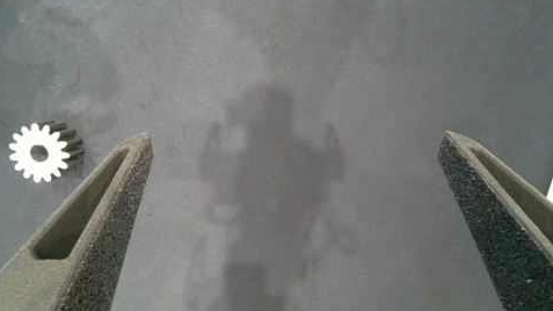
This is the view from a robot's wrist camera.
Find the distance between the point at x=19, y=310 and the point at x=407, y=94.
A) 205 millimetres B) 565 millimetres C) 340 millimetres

C) 340 millimetres

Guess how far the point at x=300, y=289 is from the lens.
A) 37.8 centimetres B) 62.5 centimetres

A) 37.8 centimetres

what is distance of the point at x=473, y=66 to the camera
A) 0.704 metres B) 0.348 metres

B) 0.348 metres

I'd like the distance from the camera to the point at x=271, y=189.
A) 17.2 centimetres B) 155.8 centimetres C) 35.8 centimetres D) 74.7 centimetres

C) 35.8 centimetres

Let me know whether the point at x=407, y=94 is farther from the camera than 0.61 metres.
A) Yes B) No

B) No

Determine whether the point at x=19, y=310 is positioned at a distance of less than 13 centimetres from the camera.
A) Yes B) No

A) Yes

